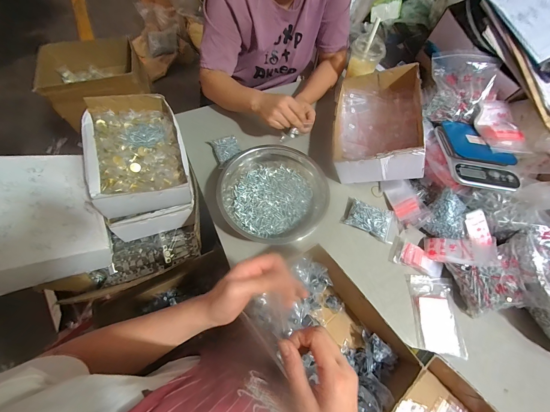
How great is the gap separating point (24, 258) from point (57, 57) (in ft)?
2.722

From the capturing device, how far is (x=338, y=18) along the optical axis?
679 millimetres

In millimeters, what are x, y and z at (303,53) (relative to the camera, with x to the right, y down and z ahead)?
(86, -464, 734)

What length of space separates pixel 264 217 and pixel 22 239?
0.472 metres

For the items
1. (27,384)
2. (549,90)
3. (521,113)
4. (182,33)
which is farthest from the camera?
(182,33)

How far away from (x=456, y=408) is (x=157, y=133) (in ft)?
2.854

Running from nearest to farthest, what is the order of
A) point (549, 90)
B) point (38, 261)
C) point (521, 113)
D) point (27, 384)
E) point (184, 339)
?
point (27, 384) → point (184, 339) → point (38, 261) → point (549, 90) → point (521, 113)

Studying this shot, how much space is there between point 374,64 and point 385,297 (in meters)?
0.605

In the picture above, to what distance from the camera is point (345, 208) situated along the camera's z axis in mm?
623

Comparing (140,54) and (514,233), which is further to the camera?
(140,54)

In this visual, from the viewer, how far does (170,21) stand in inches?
67.93

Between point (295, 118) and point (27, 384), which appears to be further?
point (295, 118)

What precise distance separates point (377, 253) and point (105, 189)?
0.635m

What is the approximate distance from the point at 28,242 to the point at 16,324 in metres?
1.608

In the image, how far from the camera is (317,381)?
10.32 inches

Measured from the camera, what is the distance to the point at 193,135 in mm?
710

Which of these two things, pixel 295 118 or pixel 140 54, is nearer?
pixel 295 118

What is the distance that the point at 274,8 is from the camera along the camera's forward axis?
62.8 centimetres

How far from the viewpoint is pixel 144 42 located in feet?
5.891

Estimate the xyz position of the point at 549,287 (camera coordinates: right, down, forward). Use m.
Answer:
(0.533, 0.159, 0.469)

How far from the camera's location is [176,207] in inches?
23.28

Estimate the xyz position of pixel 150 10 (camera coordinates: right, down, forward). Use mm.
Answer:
(-910, -1431, 1761)

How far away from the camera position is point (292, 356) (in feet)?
0.914
